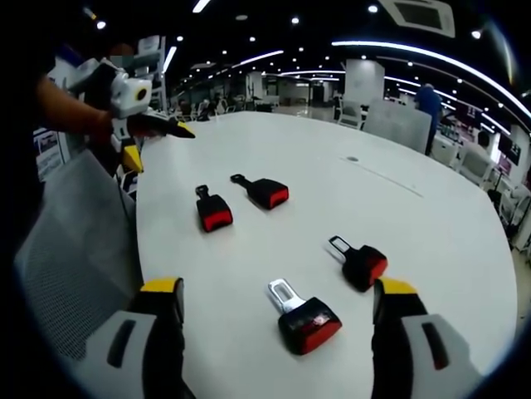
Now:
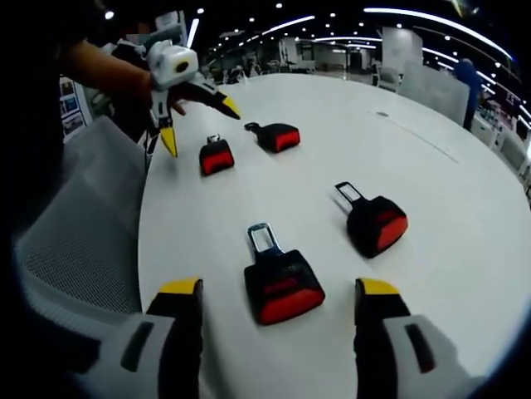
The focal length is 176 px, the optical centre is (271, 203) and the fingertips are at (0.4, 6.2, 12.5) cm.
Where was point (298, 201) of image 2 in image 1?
[299, 255]
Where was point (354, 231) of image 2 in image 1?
[349, 276]
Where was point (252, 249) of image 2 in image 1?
[276, 301]
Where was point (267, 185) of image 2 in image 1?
[269, 242]
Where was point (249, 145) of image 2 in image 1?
[240, 200]
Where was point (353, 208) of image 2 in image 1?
[345, 257]
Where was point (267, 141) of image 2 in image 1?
[259, 197]
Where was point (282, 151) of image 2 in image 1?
[274, 207]
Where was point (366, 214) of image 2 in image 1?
[356, 262]
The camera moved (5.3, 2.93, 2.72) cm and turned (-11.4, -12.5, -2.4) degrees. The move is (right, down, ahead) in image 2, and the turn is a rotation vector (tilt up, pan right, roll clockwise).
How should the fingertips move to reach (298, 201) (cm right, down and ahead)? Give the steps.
In image 1: (299, 255)
Lens distortion: small
With the camera's turn undone = (299, 255) rotated by (11.4, 12.5, 2.4) degrees = (337, 222)
Parallax in x = 337 - 298 = 39 px
Pixels from centre = 337 - 271 = 66 px
Depth = (focal length * move right - pixels from centre * move ahead) / parallax = (176 * 5.3 - 66 * 2.72) / 39 = (932.8 - 179.52) / 39 = 753.28 / 39 = 19.3 cm
Right of the camera = (x - centre x) * depth / focal length = (298 - 271) * 19.3 / 176 = 3.0 cm
Down from the camera = (y - centre y) * depth / focal length = (201 - 203) * 19.3 / 176 = -0.2 cm
Offset = (right, down, depth) - fingertips = (3.0, -0.2, 19.3) - (0.4, 6.2, 12.5) = (2.6, -6.4, 6.8) cm
Would closing now pinch that exact spot? no
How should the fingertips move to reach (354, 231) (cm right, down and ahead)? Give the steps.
In image 1: (349, 276)
Lens distortion: too large to triangulate
Estimated depth: about 13.9 cm
Right of the camera: about 7.2 cm
Down from the camera: about 2.4 cm
Offset = (right, down, depth) - fingertips = (7.2, 2.4, 13.9) - (0.4, 6.2, 12.5) = (6.8, -3.8, 1.4) cm
Would closing now pinch that exact spot? no
